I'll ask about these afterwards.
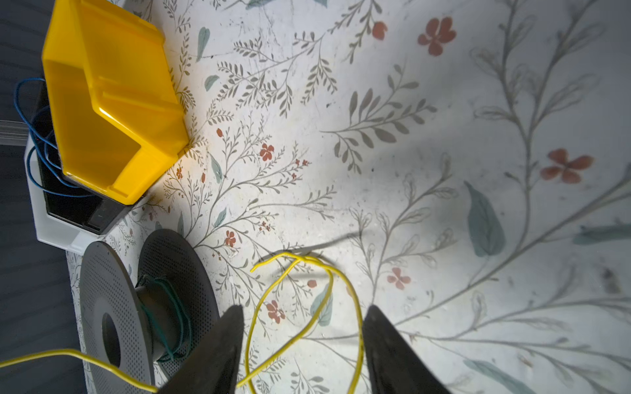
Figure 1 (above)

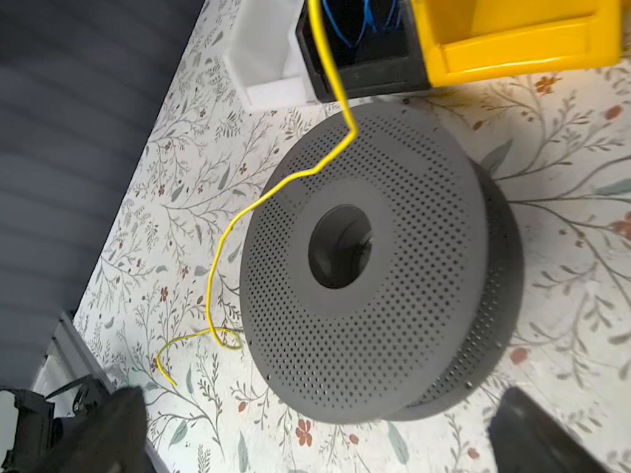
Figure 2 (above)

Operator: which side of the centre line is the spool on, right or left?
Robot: Right
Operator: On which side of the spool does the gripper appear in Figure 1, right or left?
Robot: Right
